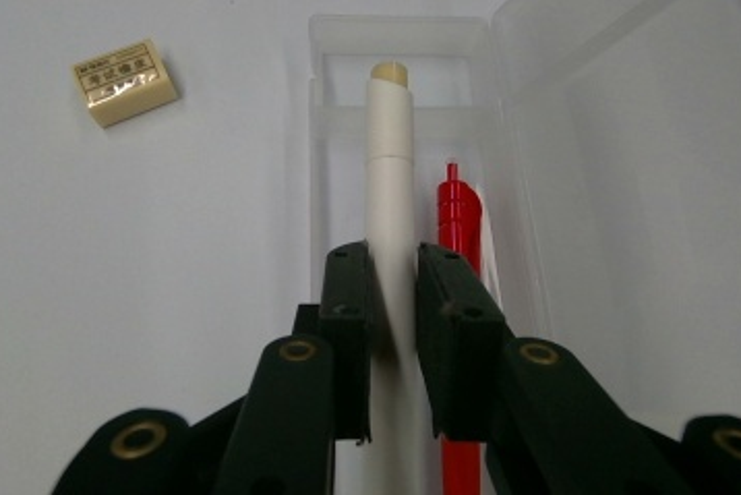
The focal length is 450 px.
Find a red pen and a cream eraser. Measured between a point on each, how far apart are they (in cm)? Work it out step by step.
Red pen: at (458, 204), depth ≈ 16.0 cm
Cream eraser: at (123, 79), depth ≈ 16.7 cm
Gap in the image plane ≈ 13.2 cm
Depth gap = 16.7 - 16.0 = 0.7 cm
Straight-line distance = √(gap in the image plane² + depth gap²) = √(13.2² + 0.7²) = 13.2 cm
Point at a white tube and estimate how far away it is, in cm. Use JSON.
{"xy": [398, 450], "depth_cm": 8.3}
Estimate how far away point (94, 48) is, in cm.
18.6
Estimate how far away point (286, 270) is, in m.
0.162
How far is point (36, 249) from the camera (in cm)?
15.9
